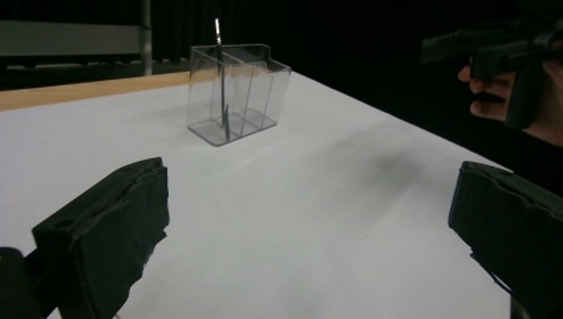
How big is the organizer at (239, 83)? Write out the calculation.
Physical span ≈ 12.1 cm
Edge pixels: (239, 45), (239, 137)
Apparent span = 137 - 45 = 92 px
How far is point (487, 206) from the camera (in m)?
0.075
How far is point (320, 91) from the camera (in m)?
0.622
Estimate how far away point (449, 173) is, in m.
0.437
